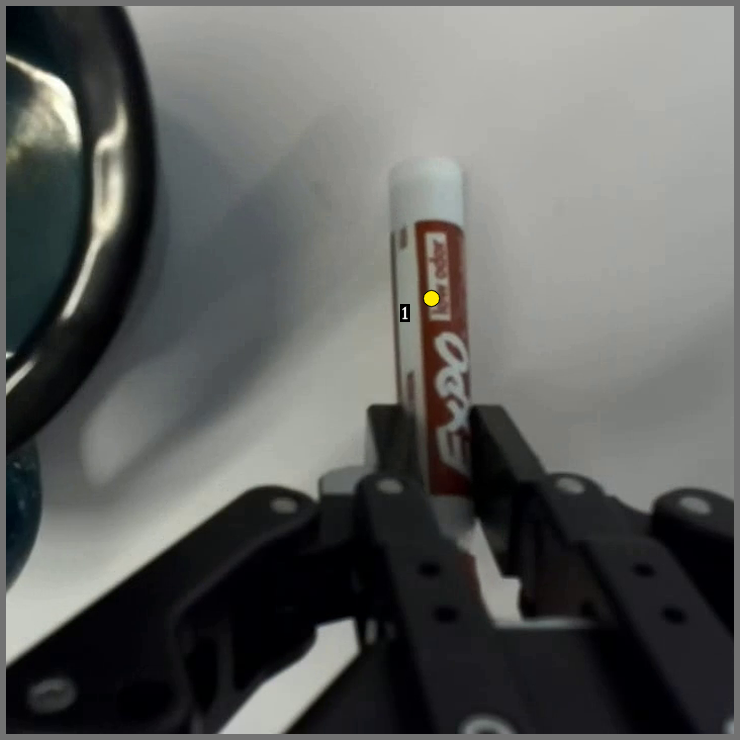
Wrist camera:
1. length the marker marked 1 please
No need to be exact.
It's about 82 millimeters long.
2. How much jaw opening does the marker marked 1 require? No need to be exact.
Around 17 millimeters across.
